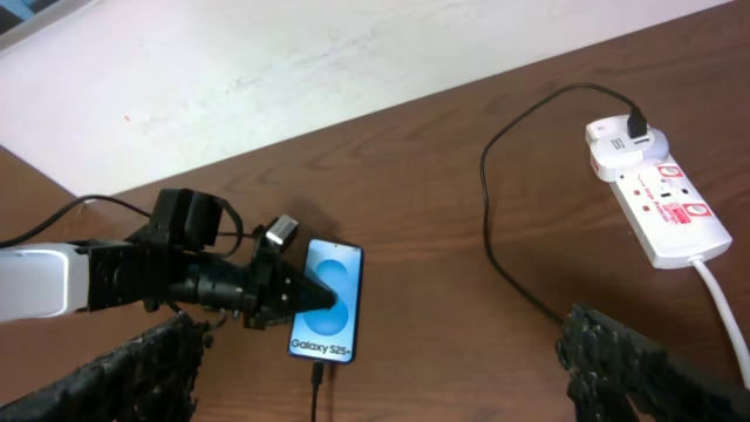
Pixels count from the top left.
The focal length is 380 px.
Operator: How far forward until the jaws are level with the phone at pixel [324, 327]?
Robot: 11.1 inches
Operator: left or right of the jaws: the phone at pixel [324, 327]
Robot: Left
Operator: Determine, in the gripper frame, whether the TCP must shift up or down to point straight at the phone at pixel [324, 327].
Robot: Down
